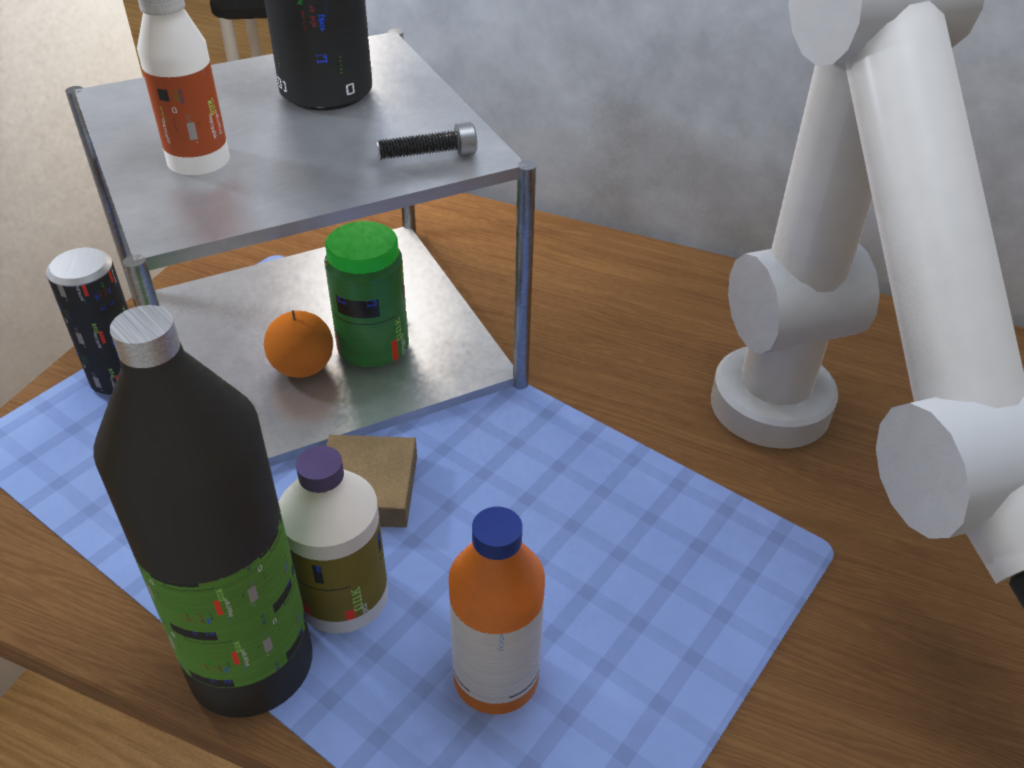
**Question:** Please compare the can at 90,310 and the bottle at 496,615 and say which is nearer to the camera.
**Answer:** The bottle.

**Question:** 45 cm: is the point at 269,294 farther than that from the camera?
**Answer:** Yes.

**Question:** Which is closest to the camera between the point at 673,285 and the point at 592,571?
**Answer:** The point at 592,571.

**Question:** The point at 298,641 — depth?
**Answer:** 64.1 cm.

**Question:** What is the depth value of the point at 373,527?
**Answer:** 65.0 cm.

